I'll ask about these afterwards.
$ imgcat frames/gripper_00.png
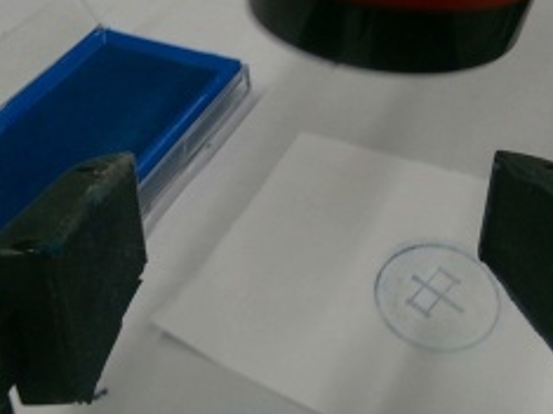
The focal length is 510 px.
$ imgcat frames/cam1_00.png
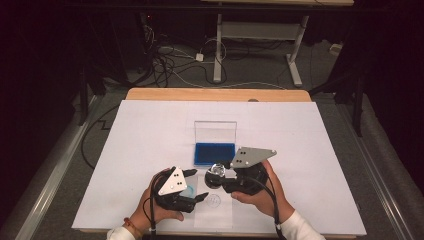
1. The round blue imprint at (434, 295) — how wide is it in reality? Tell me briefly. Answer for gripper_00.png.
I'd estimate 1.5 inches.
